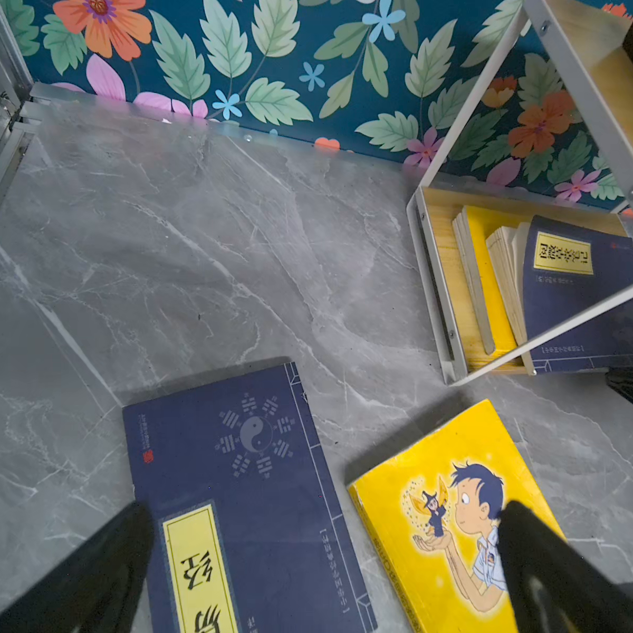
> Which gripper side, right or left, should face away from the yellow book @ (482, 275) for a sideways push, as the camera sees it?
left
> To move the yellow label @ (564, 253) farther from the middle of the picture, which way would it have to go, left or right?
right
